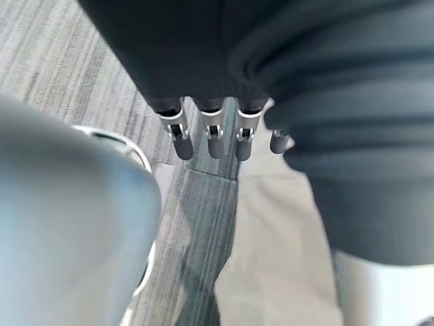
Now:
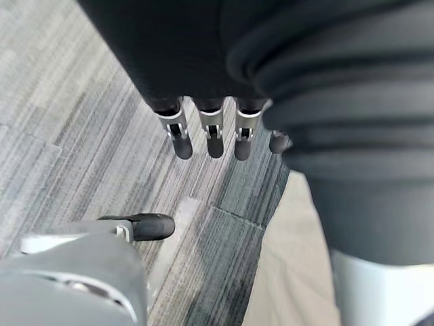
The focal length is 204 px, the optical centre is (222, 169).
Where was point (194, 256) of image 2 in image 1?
[178, 215]
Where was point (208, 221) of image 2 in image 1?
[186, 183]
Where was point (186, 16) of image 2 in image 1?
on the gripper
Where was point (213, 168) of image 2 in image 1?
hidden
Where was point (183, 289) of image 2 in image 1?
[174, 246]
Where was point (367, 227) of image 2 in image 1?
on the gripper
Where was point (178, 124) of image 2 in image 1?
on the gripper
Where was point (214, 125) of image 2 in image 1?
on the gripper
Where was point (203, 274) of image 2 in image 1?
[190, 229]
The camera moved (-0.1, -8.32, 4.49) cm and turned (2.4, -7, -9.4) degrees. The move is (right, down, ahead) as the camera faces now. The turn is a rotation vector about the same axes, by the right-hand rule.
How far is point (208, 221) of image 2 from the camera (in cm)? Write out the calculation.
In image 1: (186, 183)
Lens distortion: small
Corrected for the turn = (186, 183) rotated by (-2.4, 7, 9.4) degrees = (209, 187)
Parallax in y = 187 − 221 = -34 px
Pixels from centre = 187 − 169 = 18 px
Depth = (focal length × move down − pixels from centre × move ahead) / parallax = (204 × (-8.32) − 18 × 4.49) / (-34) = (-1697.28 − 80.82) / (-34) = -1778.1 / (-34) = 52.3 cm
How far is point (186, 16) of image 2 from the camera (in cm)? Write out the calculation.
In image 1: it moves with the camera, so can't triangulate
Depth ≈ 5.3 cm
